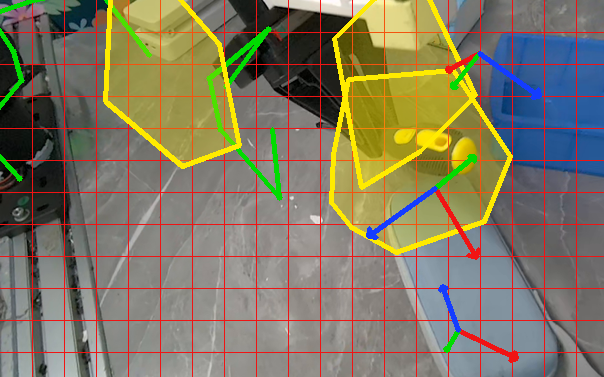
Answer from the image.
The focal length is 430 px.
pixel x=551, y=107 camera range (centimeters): 43.4
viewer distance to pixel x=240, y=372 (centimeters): 33.2
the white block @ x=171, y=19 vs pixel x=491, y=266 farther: white block @ x=171, y=19
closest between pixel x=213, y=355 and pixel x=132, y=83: pixel x=213, y=355
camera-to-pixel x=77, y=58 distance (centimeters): 64.7
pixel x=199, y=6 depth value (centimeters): 61.3
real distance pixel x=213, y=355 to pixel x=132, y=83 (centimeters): 37.5
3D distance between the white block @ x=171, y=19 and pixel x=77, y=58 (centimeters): 16.2
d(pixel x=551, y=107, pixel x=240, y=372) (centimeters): 39.0
